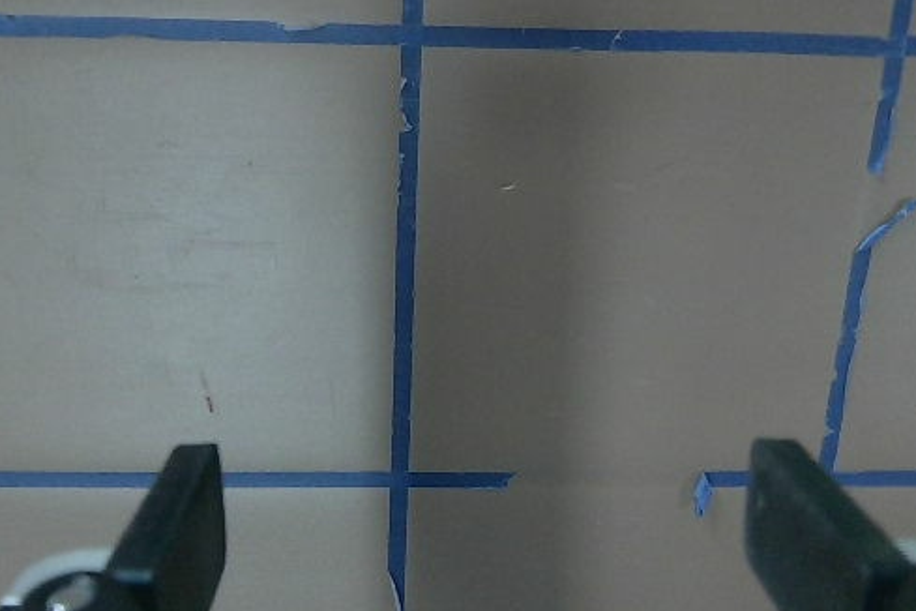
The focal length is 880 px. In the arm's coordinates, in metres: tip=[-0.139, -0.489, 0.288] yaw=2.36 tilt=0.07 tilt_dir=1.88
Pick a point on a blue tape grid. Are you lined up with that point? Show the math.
Blue tape grid: pixel (409, 180)
Going straight down, the gripper lands at: (421, 194)
Gap right in the picture ~ -0.006 m
Gap up in the picture ~ 0.007 m
Picture right, in the arm's axes = (cos(yaw), sin(yaw)) = (cos(2.36), sin(2.36)) = (-0.710, 0.704)
Picture up, in the arm's axes = (-sin(yaw), cos(yaw)) = (-0.704, -0.710)
Move = gap right * picture right + gap up * picture up = -0.006 * (-0.710, 0.704) + 0.007 * (-0.704, -0.710) = (-0.001, -0.009) m
Target = tip + move = (-0.139, -0.489) + (-0.001, -0.009) = (-0.140, -0.498) m
Length of the move = sqrt((-0.001)**2 + (-0.009)**2) = 0.009 m
Lined up (within 0.02 m)? 0.009 < 0.02, so yes
